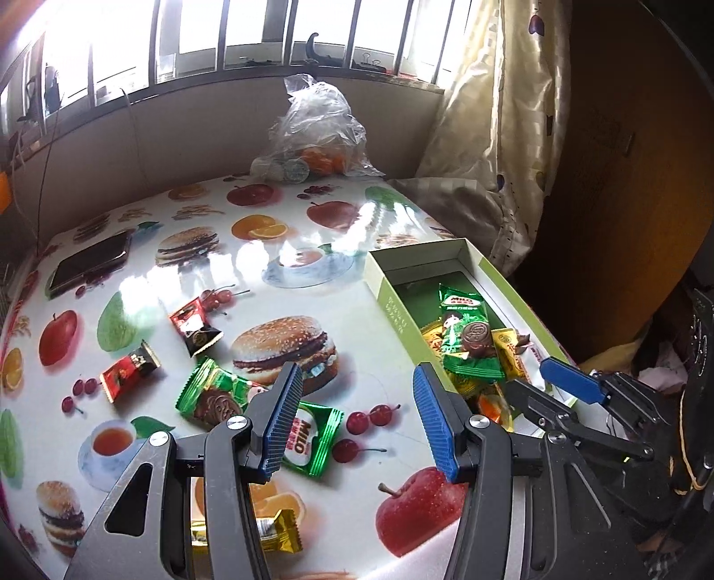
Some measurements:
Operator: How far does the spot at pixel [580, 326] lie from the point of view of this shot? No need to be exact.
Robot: About 71 cm from the camera.
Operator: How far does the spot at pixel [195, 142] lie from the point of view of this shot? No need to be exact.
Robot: About 41 cm from the camera.
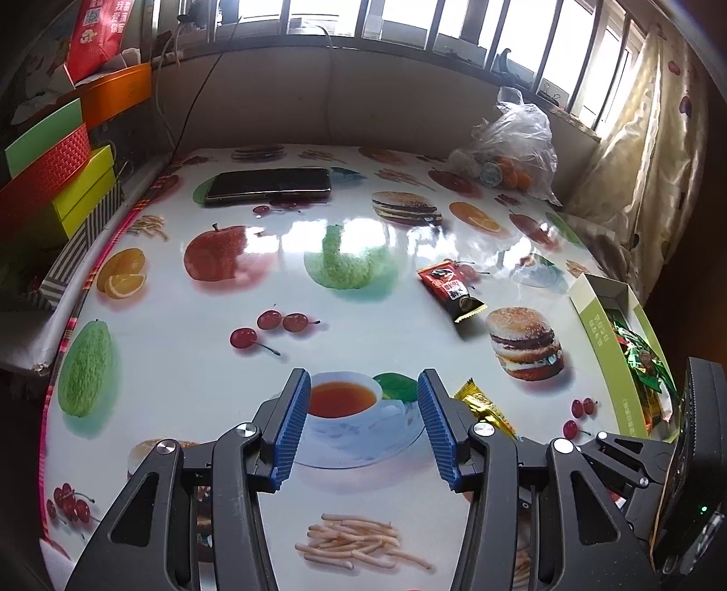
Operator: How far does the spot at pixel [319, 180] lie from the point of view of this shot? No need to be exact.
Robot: About 33 cm from the camera.
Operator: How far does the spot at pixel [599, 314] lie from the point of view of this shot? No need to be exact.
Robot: About 23 cm from the camera.
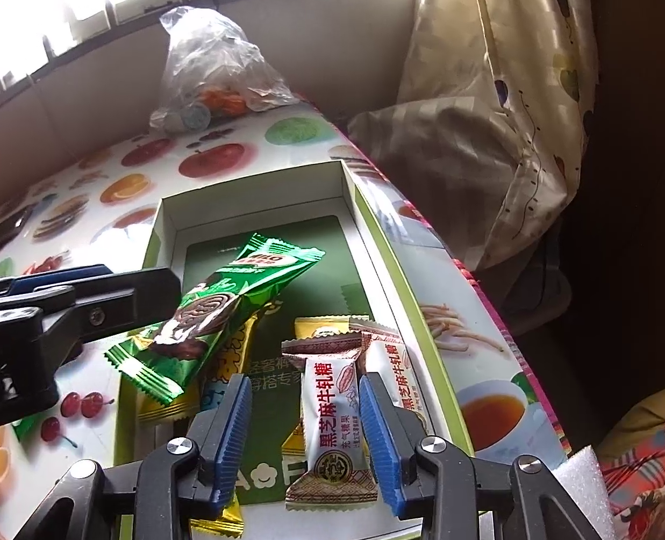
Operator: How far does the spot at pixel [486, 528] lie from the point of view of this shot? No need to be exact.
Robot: About 10 cm from the camera.
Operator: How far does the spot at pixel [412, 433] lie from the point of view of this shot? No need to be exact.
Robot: About 8 cm from the camera.
